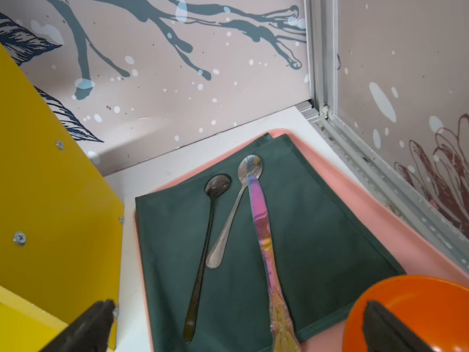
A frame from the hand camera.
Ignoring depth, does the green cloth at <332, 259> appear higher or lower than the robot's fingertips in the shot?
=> Higher
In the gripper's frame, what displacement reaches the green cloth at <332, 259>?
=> 3.8 inches to the right, 4.1 inches down, 5.1 inches forward
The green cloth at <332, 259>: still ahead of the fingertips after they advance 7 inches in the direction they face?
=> No
